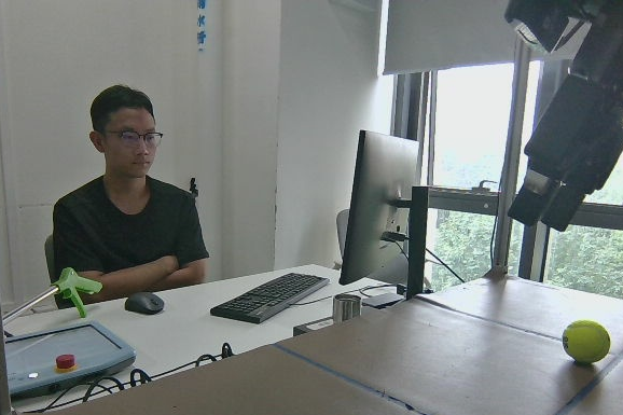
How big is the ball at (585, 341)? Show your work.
Real size ≈ 6.4 cm
Edge pixels: (585, 320), (585, 362)
Apparent size = 362 - 320 = 42 px
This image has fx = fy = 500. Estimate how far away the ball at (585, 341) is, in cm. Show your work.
Distance = focal length * real size / apparent size = 500 * 6.4 / 42 = 76.2 cm
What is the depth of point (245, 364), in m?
0.721
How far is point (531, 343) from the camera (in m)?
0.858
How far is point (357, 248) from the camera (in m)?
1.074
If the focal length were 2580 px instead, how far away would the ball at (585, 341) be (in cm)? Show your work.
Distance = focal length * real size / apparent size = 2580 * 6.4 / 42 = 393.1 cm
